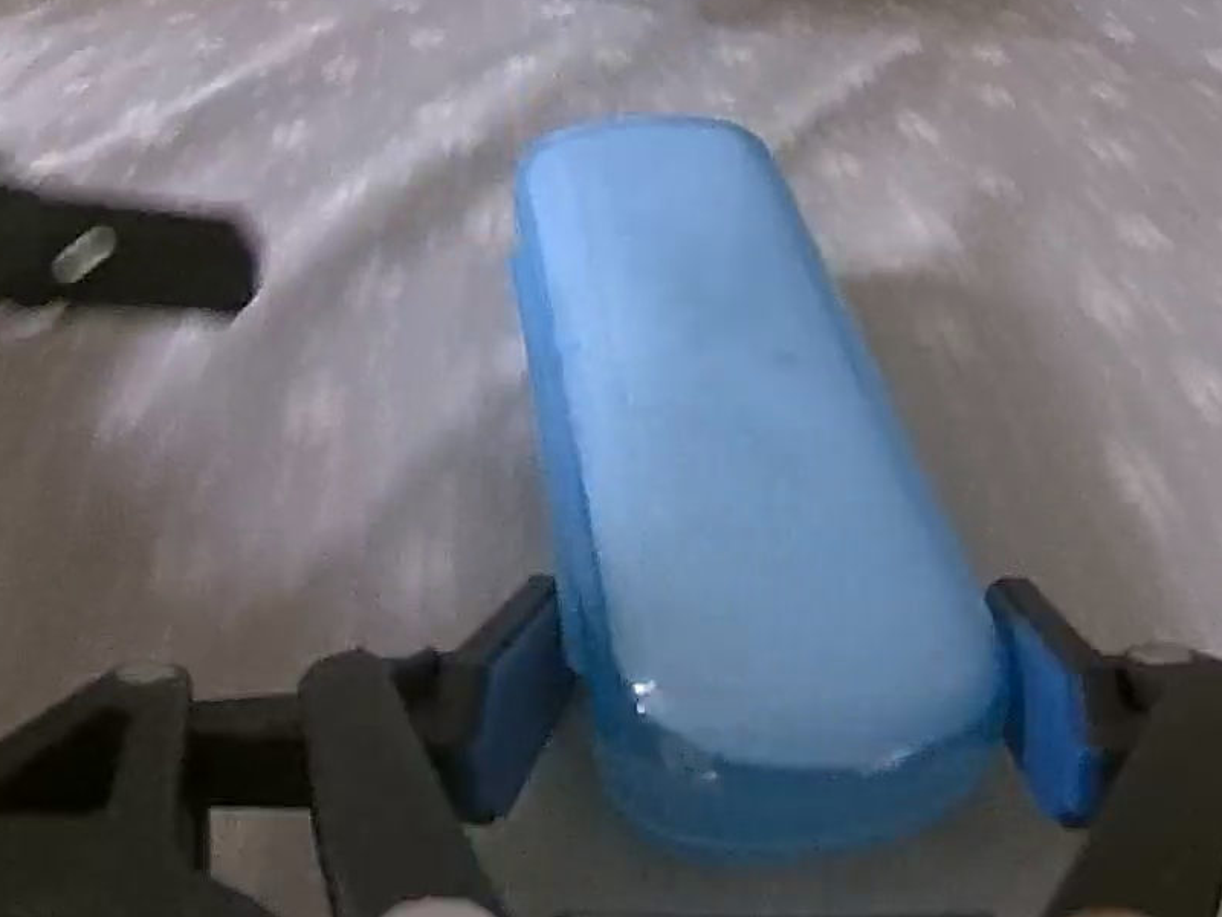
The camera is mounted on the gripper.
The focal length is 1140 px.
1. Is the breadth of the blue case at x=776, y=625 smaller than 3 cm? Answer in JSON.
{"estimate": false}
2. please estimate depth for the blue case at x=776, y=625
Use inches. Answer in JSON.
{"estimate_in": 4.5}
